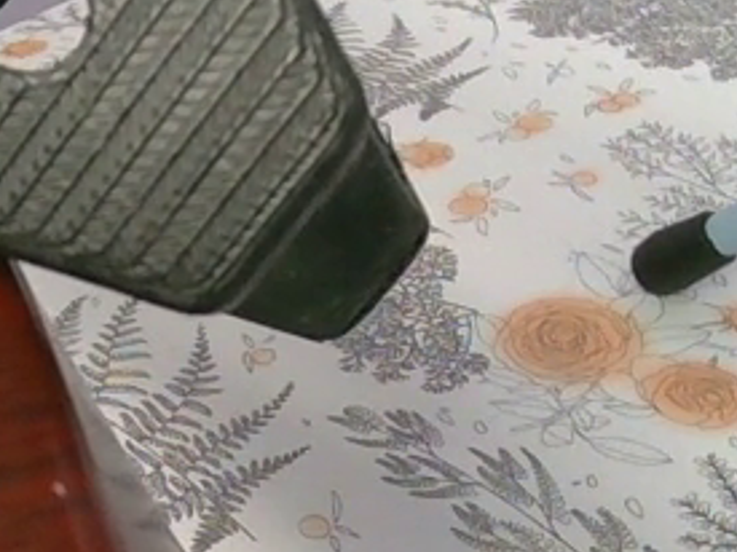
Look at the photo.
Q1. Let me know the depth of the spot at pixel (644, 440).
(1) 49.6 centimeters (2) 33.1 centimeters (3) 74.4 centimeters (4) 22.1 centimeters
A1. 2

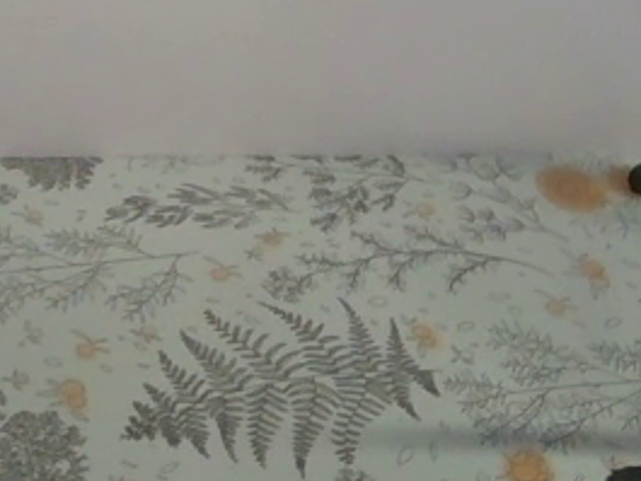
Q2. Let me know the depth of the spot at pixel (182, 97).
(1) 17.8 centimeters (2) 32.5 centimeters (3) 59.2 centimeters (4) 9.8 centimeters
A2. 3

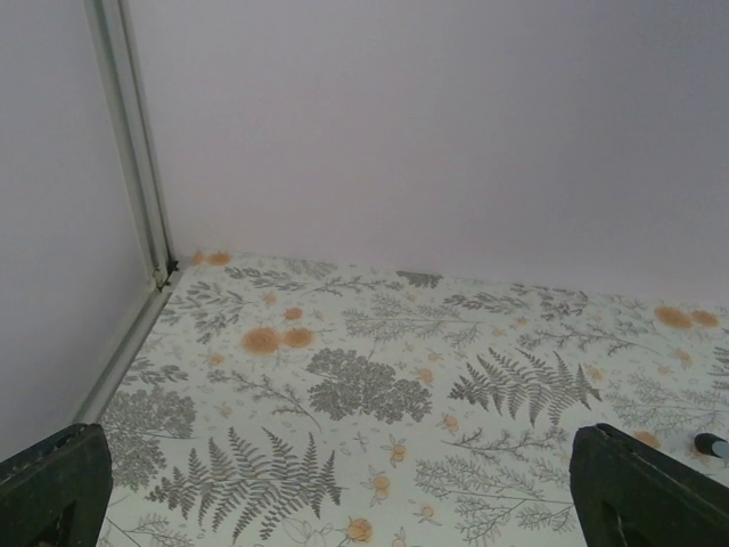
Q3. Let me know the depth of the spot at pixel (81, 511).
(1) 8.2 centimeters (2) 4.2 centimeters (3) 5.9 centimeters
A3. 1

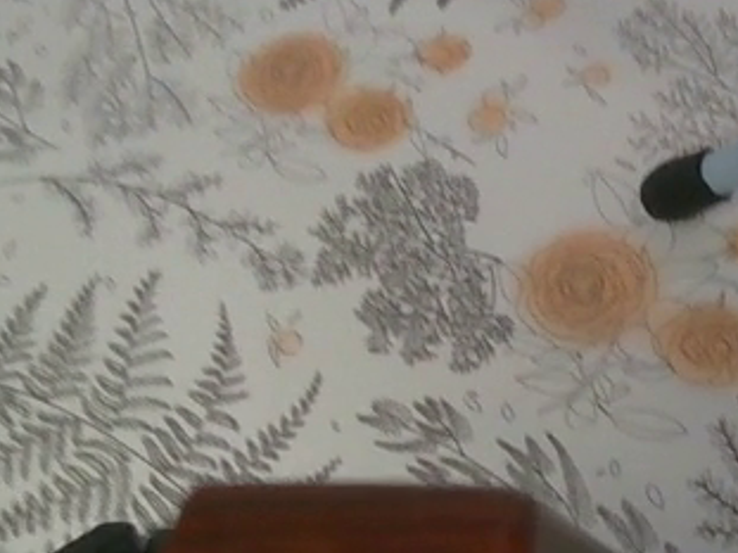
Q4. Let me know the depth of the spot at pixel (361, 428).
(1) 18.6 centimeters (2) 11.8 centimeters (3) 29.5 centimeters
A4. 3

